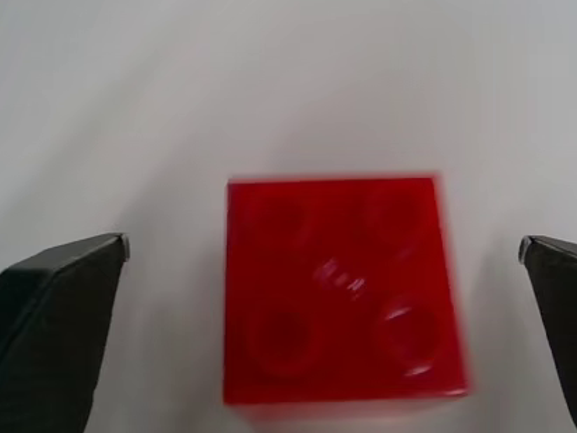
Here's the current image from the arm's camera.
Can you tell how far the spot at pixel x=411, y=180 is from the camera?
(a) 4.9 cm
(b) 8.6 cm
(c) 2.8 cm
(b) 8.6 cm

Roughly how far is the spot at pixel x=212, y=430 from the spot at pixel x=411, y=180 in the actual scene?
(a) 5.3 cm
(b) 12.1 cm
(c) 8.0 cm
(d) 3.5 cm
(a) 5.3 cm

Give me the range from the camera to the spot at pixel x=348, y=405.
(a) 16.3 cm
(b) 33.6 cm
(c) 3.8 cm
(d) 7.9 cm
(d) 7.9 cm

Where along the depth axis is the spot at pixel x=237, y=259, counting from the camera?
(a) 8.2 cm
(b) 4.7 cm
(a) 8.2 cm

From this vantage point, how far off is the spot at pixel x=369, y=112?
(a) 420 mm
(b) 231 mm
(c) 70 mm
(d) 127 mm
(d) 127 mm

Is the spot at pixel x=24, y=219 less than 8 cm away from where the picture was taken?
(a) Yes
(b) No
(b) No

